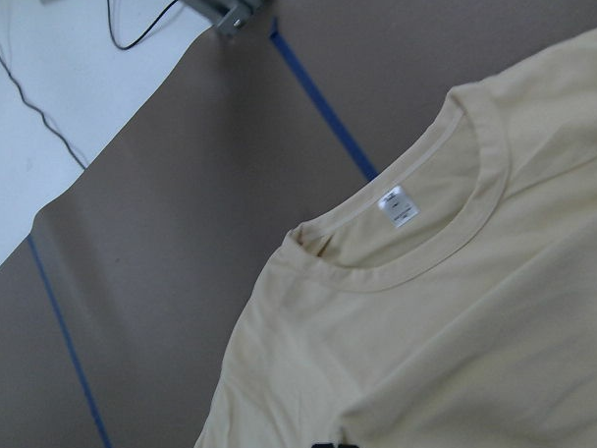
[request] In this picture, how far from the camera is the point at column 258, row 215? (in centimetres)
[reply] The camera is 40.0 cm from the point at column 258, row 215.
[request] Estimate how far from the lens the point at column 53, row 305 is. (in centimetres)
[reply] The depth is 53.4 cm.
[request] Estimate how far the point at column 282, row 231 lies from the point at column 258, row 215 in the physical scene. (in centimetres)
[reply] 2.8 cm
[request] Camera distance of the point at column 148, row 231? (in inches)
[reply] Approximately 18.3 in.
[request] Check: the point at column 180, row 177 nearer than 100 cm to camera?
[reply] Yep
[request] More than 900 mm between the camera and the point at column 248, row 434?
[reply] Nope
